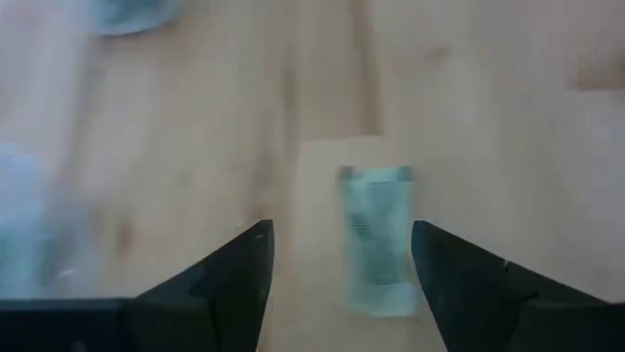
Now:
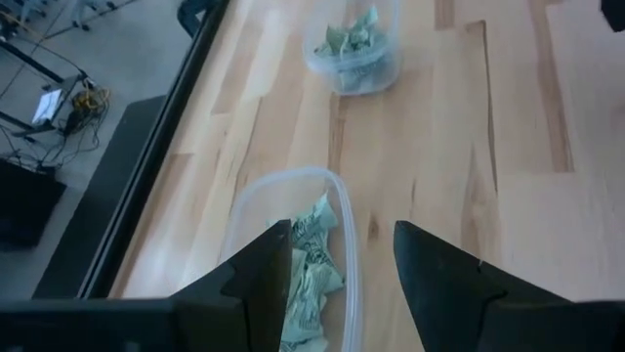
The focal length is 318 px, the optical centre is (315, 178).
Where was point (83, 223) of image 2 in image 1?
out of view
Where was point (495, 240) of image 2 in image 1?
[287, 237]
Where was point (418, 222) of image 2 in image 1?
[188, 219]
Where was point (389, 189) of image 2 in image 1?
[153, 171]
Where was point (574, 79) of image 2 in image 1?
[387, 22]
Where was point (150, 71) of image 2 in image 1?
out of view
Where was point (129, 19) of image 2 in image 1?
out of view
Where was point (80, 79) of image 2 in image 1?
out of view
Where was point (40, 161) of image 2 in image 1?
out of view
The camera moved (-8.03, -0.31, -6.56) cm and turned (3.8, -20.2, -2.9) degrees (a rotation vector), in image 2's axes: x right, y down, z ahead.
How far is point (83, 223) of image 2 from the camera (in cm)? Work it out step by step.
Same point in image 1: out of view, so can't triangulate
Depth by eye ≈ 188.4 cm
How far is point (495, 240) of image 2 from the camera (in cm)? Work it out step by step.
Same point in image 1: (287, 237)
Lens distortion: small
With the camera's turn undone = (287, 237) rotated by (-3.8, 20.2, 2.9) degrees = (398, 263)
Parallax in x = 398 - 495 = -97 px
Pixels from centre = 398 - 315 = 83 px
Depth = (focal length × move right - pixels from centre × move ahead) / parallax = (318 × (-8.03) - 83 × (-6.56)) / (-97) = (-2553.54 - (-544.48)) / (-97) = -2009.06 / (-97) = 20.7 cm
